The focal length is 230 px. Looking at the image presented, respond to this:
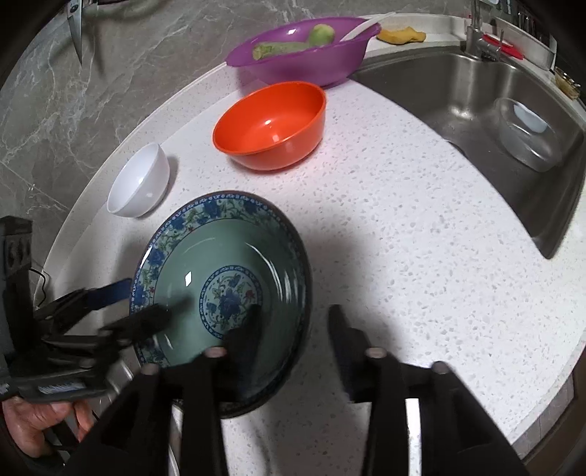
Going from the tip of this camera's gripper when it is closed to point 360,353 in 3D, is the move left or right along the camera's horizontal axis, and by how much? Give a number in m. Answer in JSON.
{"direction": "right", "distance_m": 0.025}

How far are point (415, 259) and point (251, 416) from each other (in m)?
0.164

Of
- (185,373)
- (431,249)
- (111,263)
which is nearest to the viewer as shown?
(185,373)

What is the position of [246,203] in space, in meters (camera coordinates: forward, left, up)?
(0.136, 0.030, 0.030)

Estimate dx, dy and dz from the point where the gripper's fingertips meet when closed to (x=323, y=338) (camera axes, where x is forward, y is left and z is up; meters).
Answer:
(0.010, -0.018, -0.020)

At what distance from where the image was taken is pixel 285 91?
191 millimetres

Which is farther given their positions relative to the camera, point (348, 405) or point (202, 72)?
point (202, 72)

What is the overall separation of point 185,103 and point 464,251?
1.406 feet

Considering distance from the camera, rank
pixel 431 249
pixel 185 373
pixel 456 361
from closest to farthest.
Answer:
pixel 185 373, pixel 456 361, pixel 431 249

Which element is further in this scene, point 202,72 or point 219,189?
point 202,72

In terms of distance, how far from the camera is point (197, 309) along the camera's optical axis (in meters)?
0.155

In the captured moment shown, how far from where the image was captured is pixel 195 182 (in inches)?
9.49

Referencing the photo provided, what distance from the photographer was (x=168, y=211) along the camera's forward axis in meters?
0.238

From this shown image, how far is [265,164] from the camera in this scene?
0.578 feet

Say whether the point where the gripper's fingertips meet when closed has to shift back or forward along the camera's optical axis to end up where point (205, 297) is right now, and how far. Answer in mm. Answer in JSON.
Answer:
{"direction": "forward", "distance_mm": 28}

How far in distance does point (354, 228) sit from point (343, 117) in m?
0.139

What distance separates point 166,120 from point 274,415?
434 mm

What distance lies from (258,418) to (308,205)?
17.2 cm

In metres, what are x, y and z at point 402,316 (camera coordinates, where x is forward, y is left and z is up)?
(0.129, -0.070, -0.041)

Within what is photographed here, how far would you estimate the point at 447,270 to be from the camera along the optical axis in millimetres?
129

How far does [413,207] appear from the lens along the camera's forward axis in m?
0.153

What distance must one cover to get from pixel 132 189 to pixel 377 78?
46.0 centimetres

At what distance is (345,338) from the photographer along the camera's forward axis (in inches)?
3.45

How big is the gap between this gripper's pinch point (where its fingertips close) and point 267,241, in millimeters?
48

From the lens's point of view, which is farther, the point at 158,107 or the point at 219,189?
the point at 158,107

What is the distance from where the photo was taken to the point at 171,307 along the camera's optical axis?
0.151 meters

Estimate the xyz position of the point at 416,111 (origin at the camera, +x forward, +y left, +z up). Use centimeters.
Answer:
(39.8, -28.9, 33.4)
